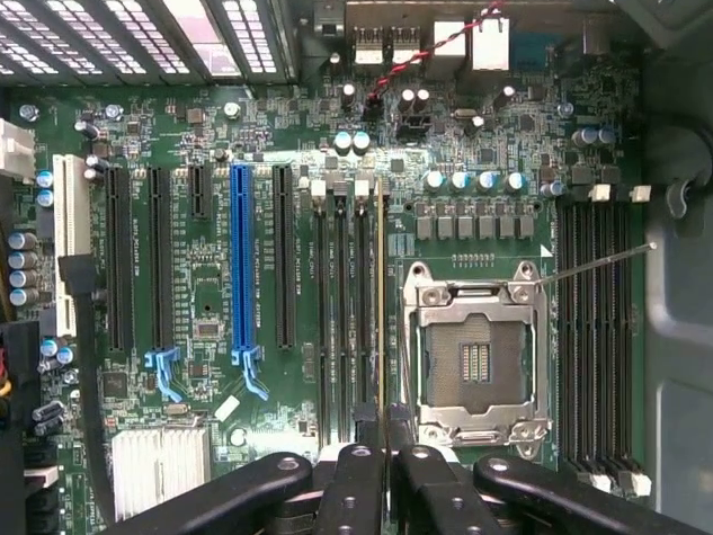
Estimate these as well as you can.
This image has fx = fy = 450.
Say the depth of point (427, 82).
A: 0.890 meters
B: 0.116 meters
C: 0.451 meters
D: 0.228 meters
D
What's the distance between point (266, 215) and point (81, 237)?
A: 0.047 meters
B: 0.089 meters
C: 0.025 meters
B
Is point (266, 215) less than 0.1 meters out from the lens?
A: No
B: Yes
A
